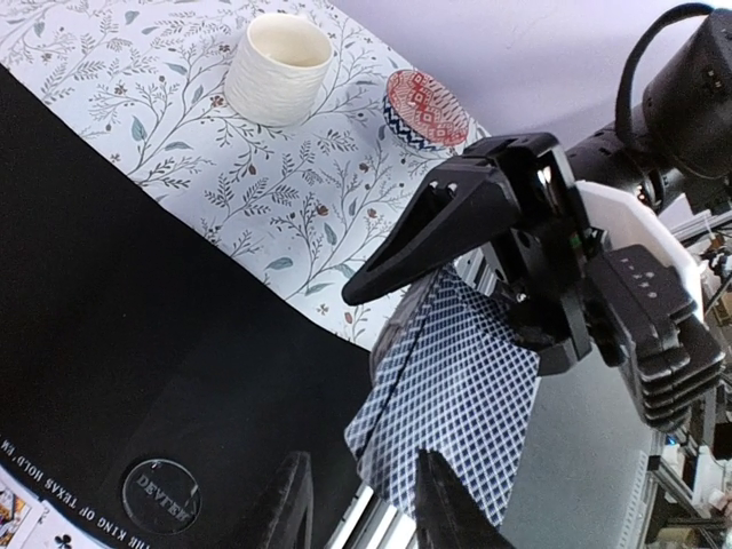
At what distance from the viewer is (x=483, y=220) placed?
0.13 meters

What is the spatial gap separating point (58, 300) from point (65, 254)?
0.125 ft

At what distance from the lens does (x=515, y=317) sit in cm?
17.4

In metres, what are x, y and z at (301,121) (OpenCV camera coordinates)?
(-0.068, -0.163, 0.406)

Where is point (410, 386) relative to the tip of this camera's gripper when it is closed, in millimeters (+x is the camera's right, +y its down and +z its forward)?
(14, -17, 18)

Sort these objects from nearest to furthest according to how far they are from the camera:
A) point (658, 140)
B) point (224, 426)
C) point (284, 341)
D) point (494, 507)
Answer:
point (494, 507) → point (658, 140) → point (224, 426) → point (284, 341)

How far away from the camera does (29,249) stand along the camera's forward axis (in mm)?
237

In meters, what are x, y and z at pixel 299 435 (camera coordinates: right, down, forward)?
(-0.051, 0.133, 0.291)

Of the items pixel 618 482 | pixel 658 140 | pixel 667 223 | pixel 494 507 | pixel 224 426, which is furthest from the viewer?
pixel 667 223

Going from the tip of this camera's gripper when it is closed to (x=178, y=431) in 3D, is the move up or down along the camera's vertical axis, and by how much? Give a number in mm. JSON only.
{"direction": "down", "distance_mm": 70}

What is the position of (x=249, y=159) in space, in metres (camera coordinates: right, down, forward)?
(-0.111, -0.108, 0.362)

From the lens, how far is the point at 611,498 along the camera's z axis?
447mm

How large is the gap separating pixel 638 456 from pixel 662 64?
2.110 ft

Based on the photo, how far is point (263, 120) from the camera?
1.223 feet

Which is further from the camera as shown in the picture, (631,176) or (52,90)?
(52,90)

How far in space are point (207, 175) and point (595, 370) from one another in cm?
57.7

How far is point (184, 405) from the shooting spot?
26.2 cm

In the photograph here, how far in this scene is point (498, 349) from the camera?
0.15m

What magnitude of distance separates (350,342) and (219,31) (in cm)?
40.0

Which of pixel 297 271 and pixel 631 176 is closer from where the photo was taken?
pixel 631 176

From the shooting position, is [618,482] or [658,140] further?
[618,482]

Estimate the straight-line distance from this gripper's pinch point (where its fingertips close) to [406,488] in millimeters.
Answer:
15

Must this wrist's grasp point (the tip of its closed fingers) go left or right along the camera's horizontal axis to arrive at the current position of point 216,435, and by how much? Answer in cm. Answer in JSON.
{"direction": "left", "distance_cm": 11.2}

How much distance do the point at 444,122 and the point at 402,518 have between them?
1.498 feet

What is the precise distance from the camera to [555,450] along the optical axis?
41.9cm

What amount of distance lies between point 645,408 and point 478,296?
97 mm

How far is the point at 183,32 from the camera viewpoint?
37.5cm
